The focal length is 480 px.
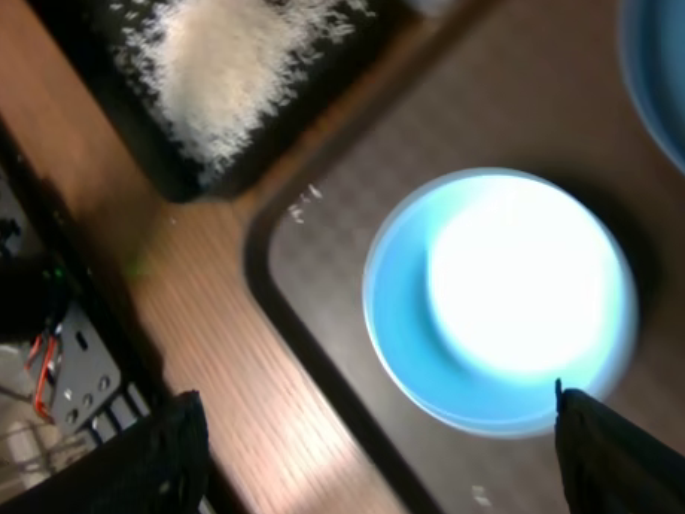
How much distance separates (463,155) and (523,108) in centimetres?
4.2

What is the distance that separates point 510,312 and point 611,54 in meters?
0.149

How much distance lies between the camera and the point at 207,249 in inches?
13.56

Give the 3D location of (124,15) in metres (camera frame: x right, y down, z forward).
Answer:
(-0.169, -0.187, 0.382)

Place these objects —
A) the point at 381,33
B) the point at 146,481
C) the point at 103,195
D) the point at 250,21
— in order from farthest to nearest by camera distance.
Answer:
the point at 103,195 > the point at 250,21 > the point at 381,33 > the point at 146,481

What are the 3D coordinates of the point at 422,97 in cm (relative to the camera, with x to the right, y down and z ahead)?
(4.8, -9.6, 28.8)

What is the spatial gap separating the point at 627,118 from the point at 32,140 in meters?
0.449

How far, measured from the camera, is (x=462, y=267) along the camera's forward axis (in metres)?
0.268

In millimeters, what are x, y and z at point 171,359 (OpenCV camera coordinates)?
(-121, 73, 352)

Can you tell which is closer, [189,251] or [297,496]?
[297,496]

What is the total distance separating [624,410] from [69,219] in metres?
0.411

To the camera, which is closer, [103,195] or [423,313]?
[423,313]

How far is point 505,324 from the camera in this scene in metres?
0.258

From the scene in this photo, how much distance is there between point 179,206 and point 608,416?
32.8 centimetres

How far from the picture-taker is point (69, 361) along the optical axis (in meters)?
0.347

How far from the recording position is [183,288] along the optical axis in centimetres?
35.1

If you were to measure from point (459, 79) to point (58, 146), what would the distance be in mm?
327

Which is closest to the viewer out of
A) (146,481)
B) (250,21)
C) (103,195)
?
(146,481)

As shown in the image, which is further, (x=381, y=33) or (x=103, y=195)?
(x=103, y=195)

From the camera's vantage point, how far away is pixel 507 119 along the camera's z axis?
26.9 centimetres

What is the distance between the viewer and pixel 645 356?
23.6cm

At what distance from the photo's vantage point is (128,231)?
1.223 ft

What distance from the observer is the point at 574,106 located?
25.5 cm
